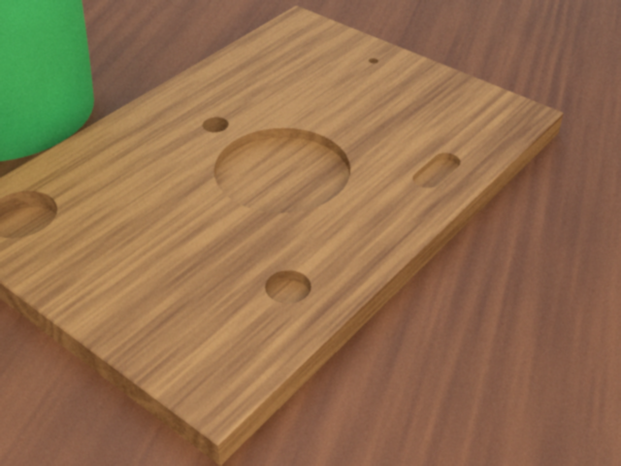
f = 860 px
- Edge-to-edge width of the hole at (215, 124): 0.011 metres
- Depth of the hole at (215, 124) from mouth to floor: 0.007 metres
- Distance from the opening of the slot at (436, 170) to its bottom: 0.003 metres
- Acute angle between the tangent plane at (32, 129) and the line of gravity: 4°
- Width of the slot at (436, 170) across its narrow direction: 0.011 metres
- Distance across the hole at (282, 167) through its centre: 0.053 metres
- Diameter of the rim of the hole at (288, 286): 0.015 metres
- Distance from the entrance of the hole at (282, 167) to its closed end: 0.005 metres
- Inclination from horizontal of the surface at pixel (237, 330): 0°
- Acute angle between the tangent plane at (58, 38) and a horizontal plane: 88°
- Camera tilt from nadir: 47°
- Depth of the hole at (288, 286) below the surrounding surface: 0.005 metres
